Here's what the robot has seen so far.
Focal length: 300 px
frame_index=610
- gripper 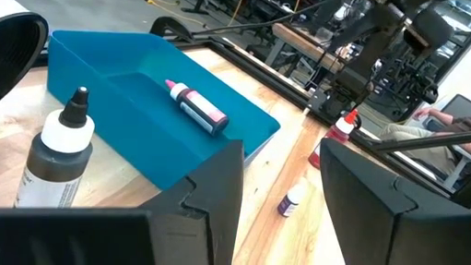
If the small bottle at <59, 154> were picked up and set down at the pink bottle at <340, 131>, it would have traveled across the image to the right.
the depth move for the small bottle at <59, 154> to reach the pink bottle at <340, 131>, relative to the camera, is farther
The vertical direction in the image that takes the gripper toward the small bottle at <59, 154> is down.
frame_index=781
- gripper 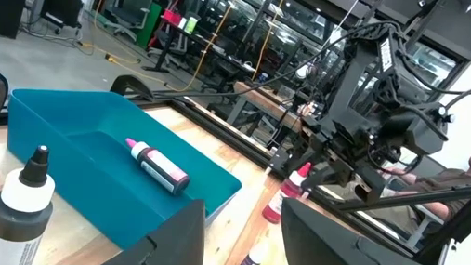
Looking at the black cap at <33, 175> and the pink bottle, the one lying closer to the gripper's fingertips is the black cap.
